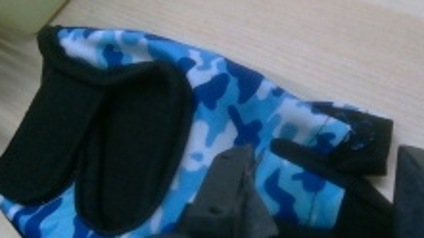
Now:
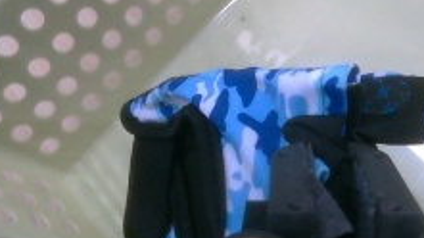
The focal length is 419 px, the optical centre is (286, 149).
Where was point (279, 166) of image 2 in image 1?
on the gripper
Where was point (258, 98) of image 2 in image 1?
moved
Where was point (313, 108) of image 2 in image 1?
moved
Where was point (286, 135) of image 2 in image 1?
moved
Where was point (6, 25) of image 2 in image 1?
out of view
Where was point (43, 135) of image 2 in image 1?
out of view
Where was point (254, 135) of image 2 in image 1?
moved
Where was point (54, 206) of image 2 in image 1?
out of view
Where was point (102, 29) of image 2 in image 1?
out of view
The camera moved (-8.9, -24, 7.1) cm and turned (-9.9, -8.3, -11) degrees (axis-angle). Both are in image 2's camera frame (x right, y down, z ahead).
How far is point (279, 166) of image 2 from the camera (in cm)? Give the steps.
Match in image 1: it moves with the camera, so can't triangulate
Depth: about 8.6 cm
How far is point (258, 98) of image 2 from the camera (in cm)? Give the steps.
Match in image 1: it moved, so can't triangulate
Depth: about 9.9 cm
